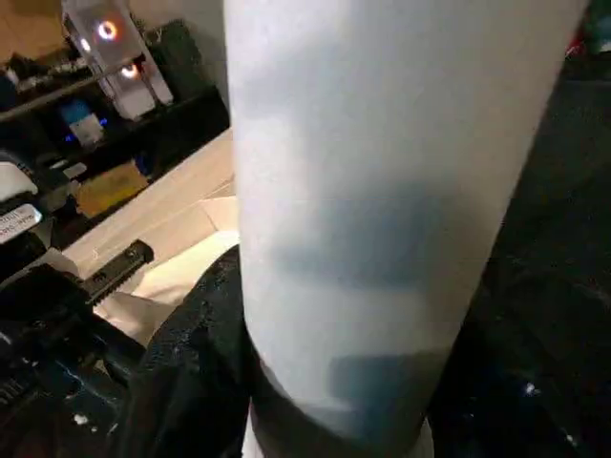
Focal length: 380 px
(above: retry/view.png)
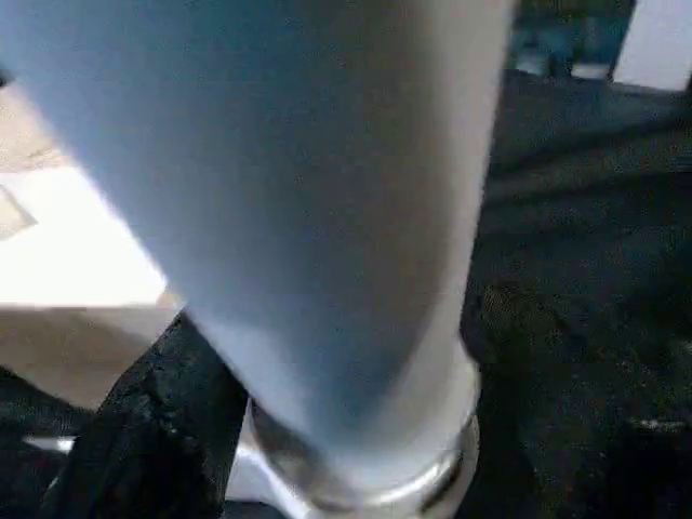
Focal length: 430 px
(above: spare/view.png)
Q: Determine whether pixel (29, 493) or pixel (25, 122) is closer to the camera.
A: The nearer one is pixel (29, 493).
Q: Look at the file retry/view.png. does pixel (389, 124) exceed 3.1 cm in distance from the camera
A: Yes
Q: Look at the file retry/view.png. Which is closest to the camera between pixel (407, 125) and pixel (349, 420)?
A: Should be pixel (407, 125).
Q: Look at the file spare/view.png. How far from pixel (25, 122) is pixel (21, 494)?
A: I'd say 34.6 cm.
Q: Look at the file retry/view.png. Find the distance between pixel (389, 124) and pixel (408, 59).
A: I'd say 0.7 cm.
